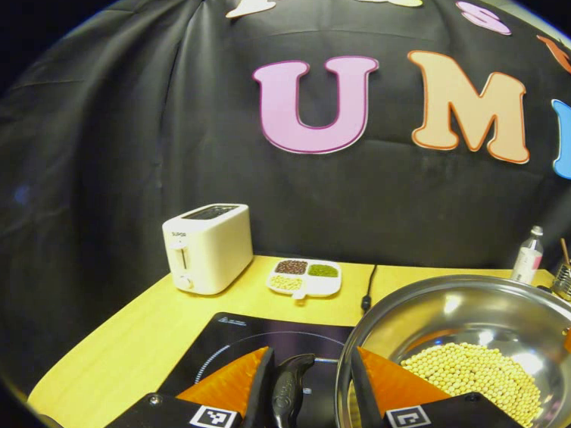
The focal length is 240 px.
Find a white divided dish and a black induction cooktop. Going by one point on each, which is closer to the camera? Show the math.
White divided dish: pixel (305, 276), depth ≈ 49.4 cm
Black induction cooktop: pixel (252, 345), depth ≈ 25.9 cm
Comparison: 25.9 < 49.4
Answer: black induction cooktop
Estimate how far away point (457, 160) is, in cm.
44.4
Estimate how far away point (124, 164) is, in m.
0.473
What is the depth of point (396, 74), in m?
0.391
